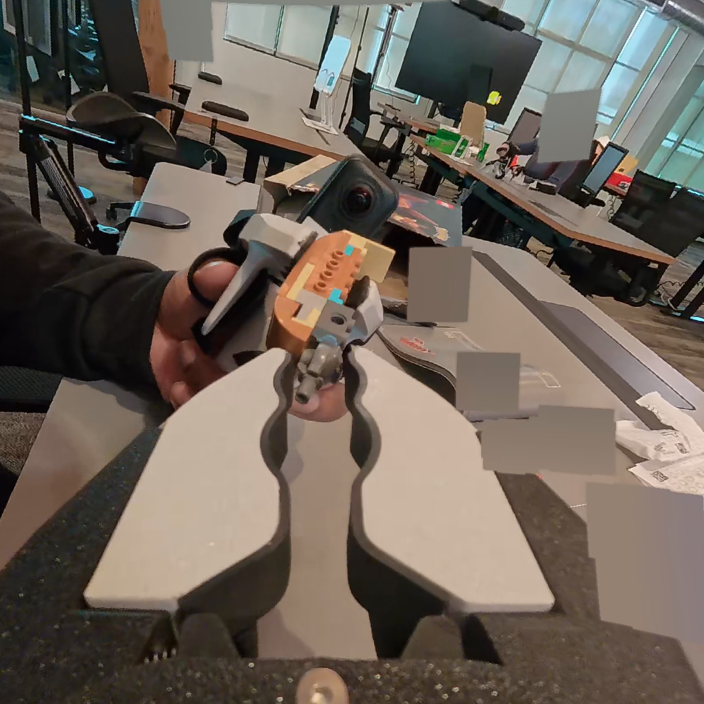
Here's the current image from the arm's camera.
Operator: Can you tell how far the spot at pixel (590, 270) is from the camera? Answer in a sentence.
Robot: The camera sees the spot at pixel (590, 270) at a depth of 2.70 m.
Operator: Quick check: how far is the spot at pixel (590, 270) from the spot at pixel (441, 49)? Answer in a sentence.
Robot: The distance separating the spot at pixel (590, 270) and the spot at pixel (441, 49) is roughly 3.80 m.
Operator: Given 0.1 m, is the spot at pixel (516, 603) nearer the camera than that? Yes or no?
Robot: Yes.
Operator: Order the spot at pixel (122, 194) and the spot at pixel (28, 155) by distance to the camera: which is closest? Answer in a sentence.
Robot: Of the spot at pixel (122, 194) and the spot at pixel (28, 155), the shallower in depth is the spot at pixel (28, 155).
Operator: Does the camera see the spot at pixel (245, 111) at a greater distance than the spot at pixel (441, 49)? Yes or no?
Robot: No.
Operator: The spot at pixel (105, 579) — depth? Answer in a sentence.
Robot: Relative to the camera, the spot at pixel (105, 579) sits at a depth of 0.06 m.
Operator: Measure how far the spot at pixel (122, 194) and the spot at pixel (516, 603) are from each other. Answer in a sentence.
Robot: The straight-line distance between the spot at pixel (122, 194) and the spot at pixel (516, 603) is 3.29 m.
